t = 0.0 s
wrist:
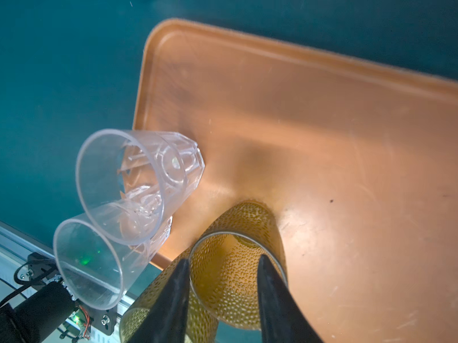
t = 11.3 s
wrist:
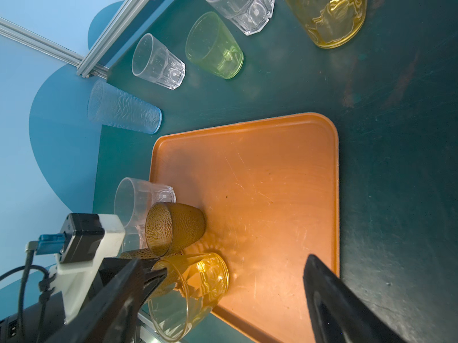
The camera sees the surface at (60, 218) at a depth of 63 cm.
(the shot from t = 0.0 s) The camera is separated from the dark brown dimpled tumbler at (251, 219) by 16 cm.
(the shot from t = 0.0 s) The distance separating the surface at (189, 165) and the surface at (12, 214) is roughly 42 cm.
